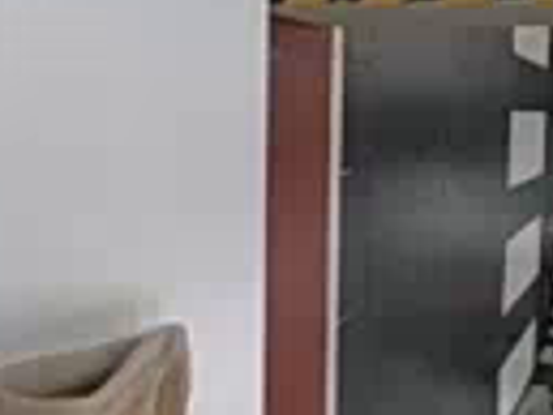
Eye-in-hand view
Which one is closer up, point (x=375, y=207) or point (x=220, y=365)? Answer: point (x=220, y=365)
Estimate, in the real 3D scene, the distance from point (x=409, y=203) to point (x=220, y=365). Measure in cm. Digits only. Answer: 376.0
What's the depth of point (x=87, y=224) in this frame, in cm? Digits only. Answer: 39.2
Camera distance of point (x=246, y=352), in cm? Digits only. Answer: 53.8
